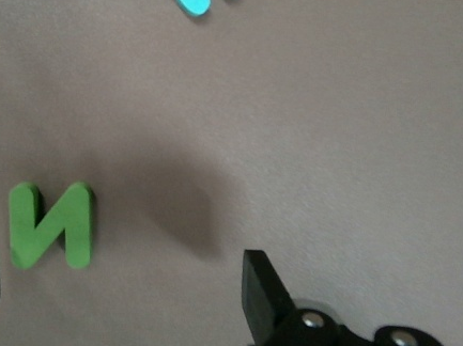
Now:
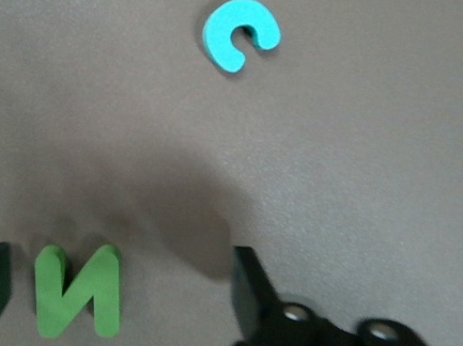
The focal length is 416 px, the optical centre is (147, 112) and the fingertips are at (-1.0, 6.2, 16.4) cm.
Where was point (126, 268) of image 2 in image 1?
[97, 205]
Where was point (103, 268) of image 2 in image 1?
[74, 201]
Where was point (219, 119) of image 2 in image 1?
[187, 61]
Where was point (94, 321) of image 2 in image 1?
[66, 255]
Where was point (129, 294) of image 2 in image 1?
[101, 232]
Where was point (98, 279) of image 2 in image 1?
[70, 212]
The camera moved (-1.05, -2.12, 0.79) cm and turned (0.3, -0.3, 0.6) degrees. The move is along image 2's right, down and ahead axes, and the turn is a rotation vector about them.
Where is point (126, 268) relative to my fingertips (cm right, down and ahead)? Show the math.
In image 1: (97, 205)
Lens distortion: small
With the camera's turn undone = (97, 205) rotated by (-0.3, 0.3, -0.6) degrees = (100, 208)
Parallax in y = 208 - 268 = -60 px
Pixels from centre = 208 - 112 = 96 px
Depth = (focal length · move down - pixels from centre · move ahead) / parallax = (416 · (-2.12) - 96 · 0.79) / (-60) = (-881.92 - 75.84) / (-60) = -957.76 / (-60) = 16.0 cm
Right of the camera = (x - centre x) · depth / focal length = (126 - 147) · 16.0 / 416 = -0.8 cm
Down from the camera = (y - centre y) · depth / focal length = (268 - 112) · 16.0 / 416 = 6.0 cm
From the fingertips = (right, down, depth) - fingertips = (-0.8, 6.0, 16.0) - (-1.0, 6.2, 16.4) = (0.2, -0.2, -0.4) cm
Would closing now pinch that exact spot? yes
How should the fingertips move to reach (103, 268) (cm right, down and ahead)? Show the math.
In image 1: (74, 201)
Lens distortion: small
With the camera's turn undone = (74, 201) rotated by (-0.3, 0.3, -0.6) degrees = (77, 204)
Parallax in y = 204 - 268 = -64 px
Pixels from centre = 204 - 112 = 92 px
Depth = (focal length · move down - pixels from centre · move ahead) / parallax = (416 · (-2.12) - 92 · 0.79) / (-64) = (-881.92 - 72.68) / (-64) = -954.6 / (-64) = 14.9 cm
Right of the camera = (x - centre x) · depth / focal length = (103 - 147) · 14.9 / 416 = -1.6 cm
Down from the camera = (y - centre y) · depth / focal length = (268 - 112) · 14.9 / 416 = 5.6 cm
From the fingertips = (right, down, depth) - fingertips = (-1.6, 5.6, 14.9) - (-1.0, 6.2, 16.4) = (-0.6, -0.6, -1.5) cm
Would closing now pinch that exact spot? yes
